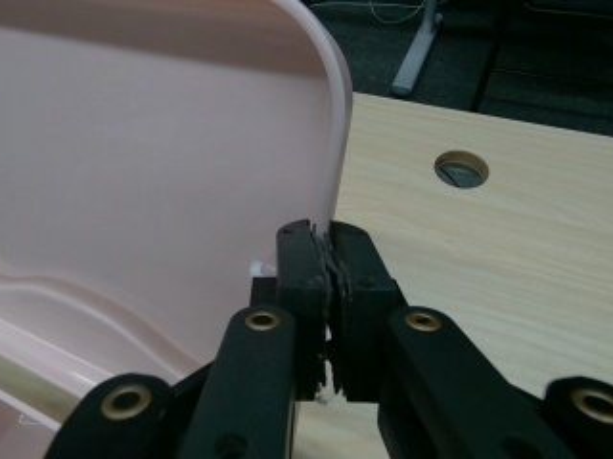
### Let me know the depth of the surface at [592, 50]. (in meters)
around 1.516 meters

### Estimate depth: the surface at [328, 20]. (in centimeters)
around 176.8 centimeters

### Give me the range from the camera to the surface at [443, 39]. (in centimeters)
around 162.6 centimeters

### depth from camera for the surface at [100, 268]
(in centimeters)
around 18.9 centimeters

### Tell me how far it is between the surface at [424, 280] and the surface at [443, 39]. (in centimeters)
around 156.6 centimeters

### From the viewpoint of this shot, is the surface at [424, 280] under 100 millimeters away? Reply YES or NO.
NO

